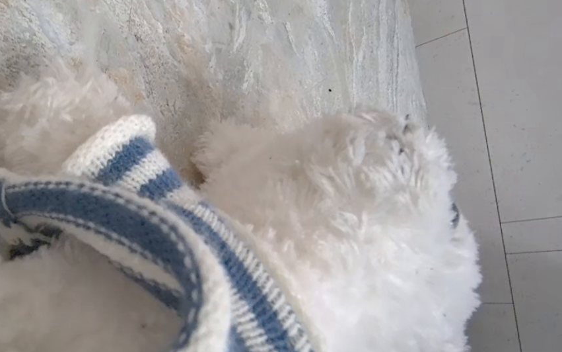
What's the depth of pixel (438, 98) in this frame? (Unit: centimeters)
About 72 cm from the camera.
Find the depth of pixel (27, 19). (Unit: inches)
The camera is 6 in from pixel (27, 19).
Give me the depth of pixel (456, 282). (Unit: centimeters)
It's roughly 19 cm from the lens.
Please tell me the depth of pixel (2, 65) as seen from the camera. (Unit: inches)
Roughly 6 in from the viewpoint.
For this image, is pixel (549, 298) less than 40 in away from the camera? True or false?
True.
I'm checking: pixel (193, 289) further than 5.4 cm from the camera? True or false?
True.
